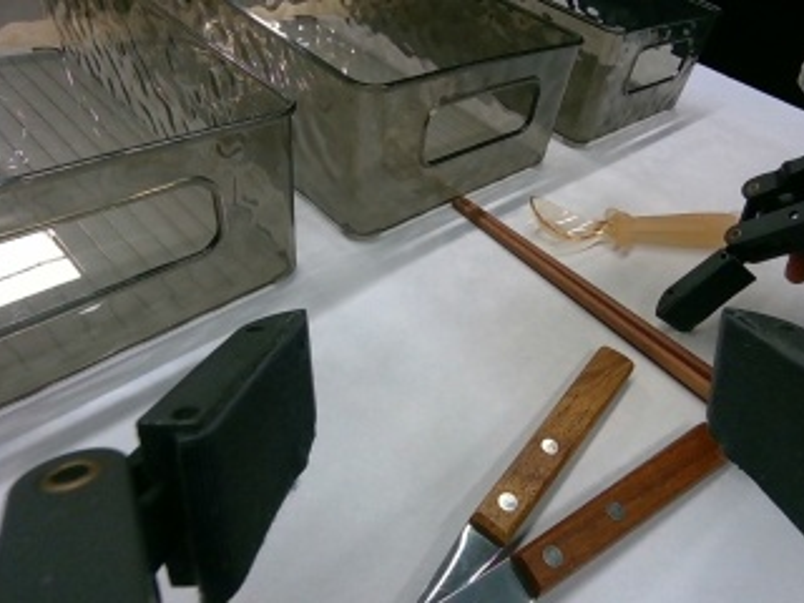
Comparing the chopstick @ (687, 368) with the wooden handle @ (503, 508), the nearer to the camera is the wooden handle.
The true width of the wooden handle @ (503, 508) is 1.3 cm.
